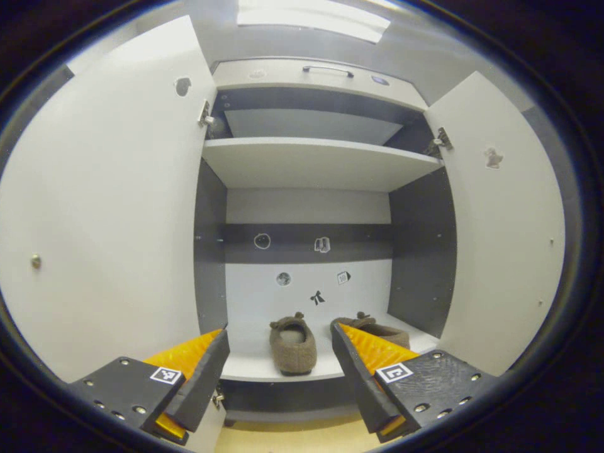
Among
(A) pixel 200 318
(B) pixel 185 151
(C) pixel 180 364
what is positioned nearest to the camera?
(C) pixel 180 364

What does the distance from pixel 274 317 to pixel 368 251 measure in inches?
13.63

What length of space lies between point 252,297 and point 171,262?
0.332 m

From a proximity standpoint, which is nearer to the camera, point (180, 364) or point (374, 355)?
point (180, 364)

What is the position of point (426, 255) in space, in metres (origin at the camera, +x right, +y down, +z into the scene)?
(0.331, 0.083, 0.452)

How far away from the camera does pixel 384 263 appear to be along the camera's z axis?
59.0 cm

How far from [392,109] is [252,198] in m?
0.483

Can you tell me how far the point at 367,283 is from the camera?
57.5 centimetres

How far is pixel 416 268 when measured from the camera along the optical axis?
1.599 ft

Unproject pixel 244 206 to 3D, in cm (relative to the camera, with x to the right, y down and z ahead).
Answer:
(-15.3, -6.1, 52.0)

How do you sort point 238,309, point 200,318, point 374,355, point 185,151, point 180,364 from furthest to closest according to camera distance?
1. point 238,309
2. point 200,318
3. point 185,151
4. point 374,355
5. point 180,364

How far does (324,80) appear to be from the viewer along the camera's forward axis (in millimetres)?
350

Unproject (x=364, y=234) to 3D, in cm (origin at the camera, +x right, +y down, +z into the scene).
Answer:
(18.8, 2.6, 58.1)

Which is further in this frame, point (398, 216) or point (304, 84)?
point (398, 216)

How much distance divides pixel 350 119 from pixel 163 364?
0.634 m

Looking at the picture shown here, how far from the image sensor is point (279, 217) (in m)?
0.533

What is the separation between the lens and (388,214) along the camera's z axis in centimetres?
60.5

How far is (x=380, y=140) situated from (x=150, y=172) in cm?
64.6

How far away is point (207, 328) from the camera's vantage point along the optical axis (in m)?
0.337

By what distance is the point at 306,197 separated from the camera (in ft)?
1.819

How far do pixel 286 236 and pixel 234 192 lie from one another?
195 mm

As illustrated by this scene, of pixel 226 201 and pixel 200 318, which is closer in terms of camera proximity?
pixel 200 318

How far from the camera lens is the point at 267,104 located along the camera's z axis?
0.403 m
